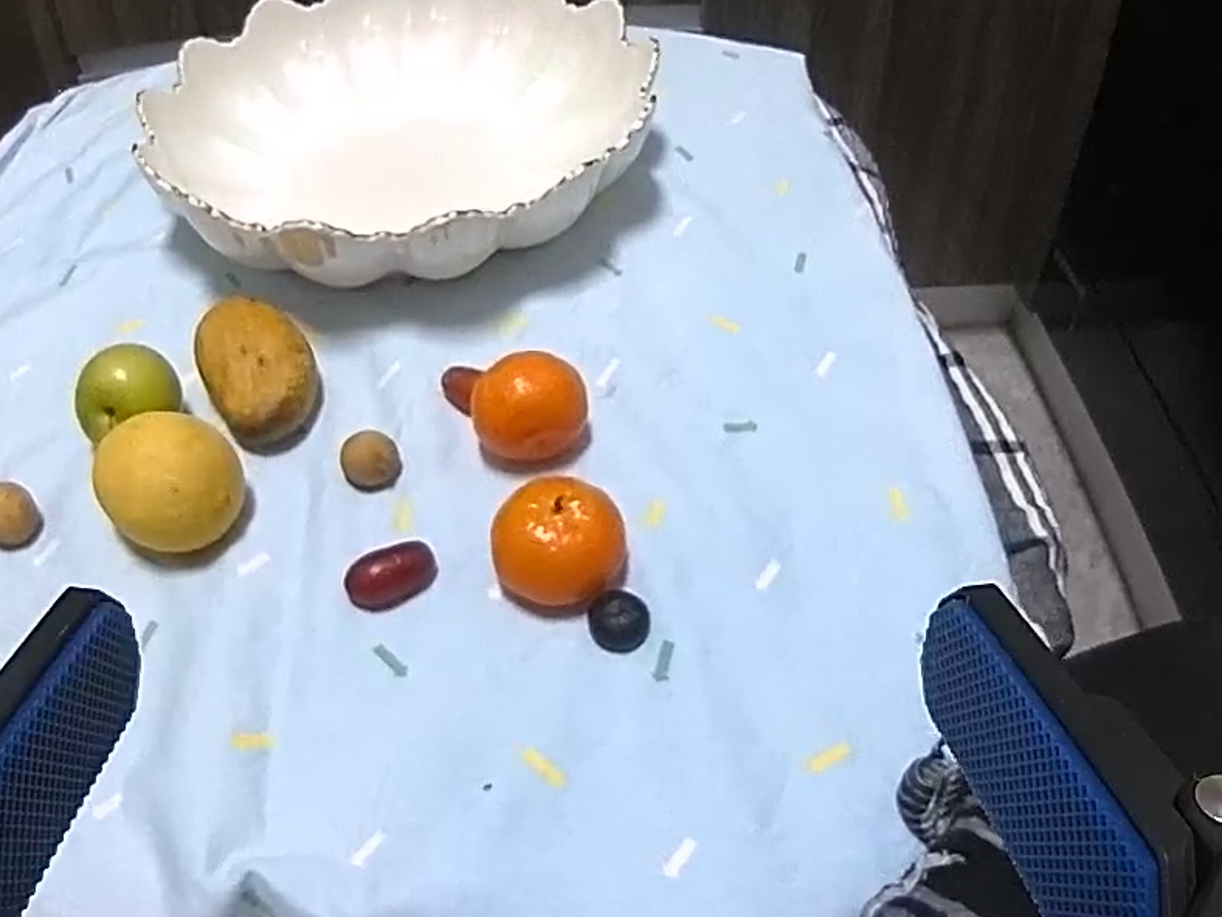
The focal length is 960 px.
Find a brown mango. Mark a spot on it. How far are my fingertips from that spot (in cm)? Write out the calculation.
Where the fingertips would meet: pixel (536, 580), depth: about 12.9 cm
Brown mango: pixel (253, 368), depth: about 38.5 cm
Forward = object depth - fingertip depth = 38.5 - 12.9 = 25.6 cm
Right of the fingertips: about -11.5 cm
Down from the fingertips: about -1.5 cm
Distance = sqrt(forward^2 + right^2 + down^2) = sqrt(25.6^2 + (-11.5)^2 + (-1.5)^2) = 28.1 cm
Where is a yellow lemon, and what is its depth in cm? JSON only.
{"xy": [168, 484], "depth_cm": 32.3}
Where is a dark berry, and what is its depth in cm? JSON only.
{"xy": [617, 621], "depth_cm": 30.9}
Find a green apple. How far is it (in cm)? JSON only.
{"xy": [124, 391], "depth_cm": 36.6}
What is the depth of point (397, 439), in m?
0.388
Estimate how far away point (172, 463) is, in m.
0.325
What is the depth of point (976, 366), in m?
1.026
